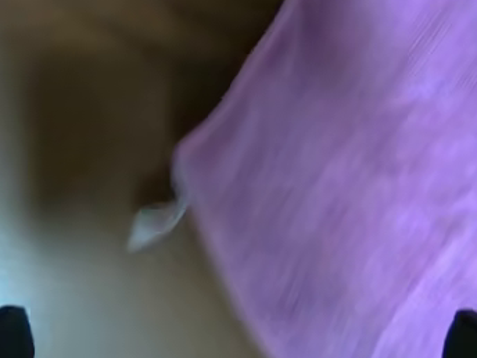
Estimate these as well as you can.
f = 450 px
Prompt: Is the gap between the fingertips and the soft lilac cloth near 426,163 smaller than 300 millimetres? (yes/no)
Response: yes

